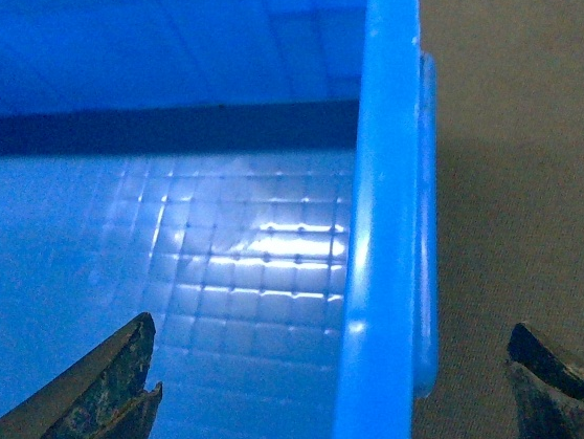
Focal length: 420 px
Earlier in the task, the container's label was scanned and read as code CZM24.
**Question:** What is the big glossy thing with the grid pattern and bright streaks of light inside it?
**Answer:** It looks like an empty blue plastic bin or box, seen from above.

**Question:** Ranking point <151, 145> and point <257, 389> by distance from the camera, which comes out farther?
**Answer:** Point <151, 145>.

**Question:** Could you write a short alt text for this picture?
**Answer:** A close view from above of an empty blue plastic container on a dark brownish surface, with dark gripper fingers at the lower corners.

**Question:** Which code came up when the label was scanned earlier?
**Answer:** The label was read as code CZM24.

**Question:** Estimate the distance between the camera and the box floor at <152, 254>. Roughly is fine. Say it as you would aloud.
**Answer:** Twenty-nine centimetres.

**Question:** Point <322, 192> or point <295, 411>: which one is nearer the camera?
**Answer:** Point <295, 411>.

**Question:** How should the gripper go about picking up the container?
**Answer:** Close the fingers squarely on either side of its rim and lift slowly so that it doesn't tip or slip.

